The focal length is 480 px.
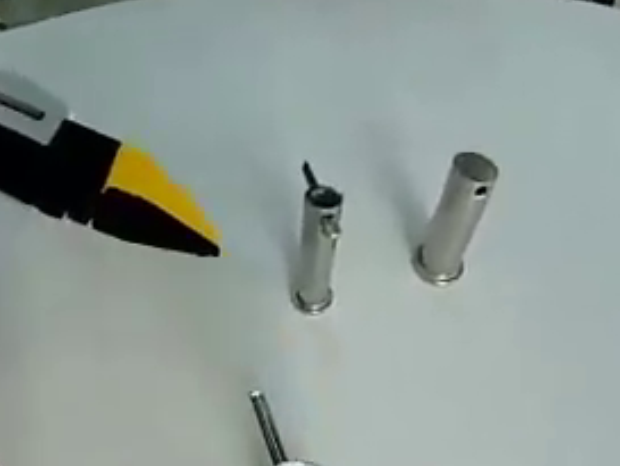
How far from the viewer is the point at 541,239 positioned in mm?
250

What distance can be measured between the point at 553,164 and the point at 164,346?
0.270 meters

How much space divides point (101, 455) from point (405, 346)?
0.133 meters

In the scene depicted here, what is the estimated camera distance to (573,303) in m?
0.221

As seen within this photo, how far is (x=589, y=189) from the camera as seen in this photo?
0.936ft

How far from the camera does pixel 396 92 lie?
1.118 ft

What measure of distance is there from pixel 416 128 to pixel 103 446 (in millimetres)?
261

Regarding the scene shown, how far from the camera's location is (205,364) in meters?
0.188

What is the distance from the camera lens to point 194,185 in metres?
0.261

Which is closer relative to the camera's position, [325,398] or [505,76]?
[325,398]

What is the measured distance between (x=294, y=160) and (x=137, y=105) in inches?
4.91

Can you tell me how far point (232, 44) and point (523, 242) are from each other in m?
0.278

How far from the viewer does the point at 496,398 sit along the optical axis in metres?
0.185

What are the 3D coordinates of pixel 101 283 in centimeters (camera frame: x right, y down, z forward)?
(-9.9, 2.3, 21.2)

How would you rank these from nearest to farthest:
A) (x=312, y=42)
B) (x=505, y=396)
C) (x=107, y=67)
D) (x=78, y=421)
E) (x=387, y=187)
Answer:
1. (x=78, y=421)
2. (x=505, y=396)
3. (x=387, y=187)
4. (x=107, y=67)
5. (x=312, y=42)

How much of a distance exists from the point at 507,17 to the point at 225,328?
0.494 m

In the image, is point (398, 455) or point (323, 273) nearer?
point (398, 455)

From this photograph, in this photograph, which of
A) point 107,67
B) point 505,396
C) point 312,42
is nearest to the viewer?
point 505,396

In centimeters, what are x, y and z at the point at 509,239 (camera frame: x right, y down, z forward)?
(11.0, 0.2, 24.8)

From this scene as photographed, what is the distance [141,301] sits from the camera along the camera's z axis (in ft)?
0.680

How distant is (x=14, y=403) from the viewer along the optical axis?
0.166m

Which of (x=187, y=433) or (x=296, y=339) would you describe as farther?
(x=296, y=339)

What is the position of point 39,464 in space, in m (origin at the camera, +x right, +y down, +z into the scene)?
(-0.105, 0.090, 0.151)
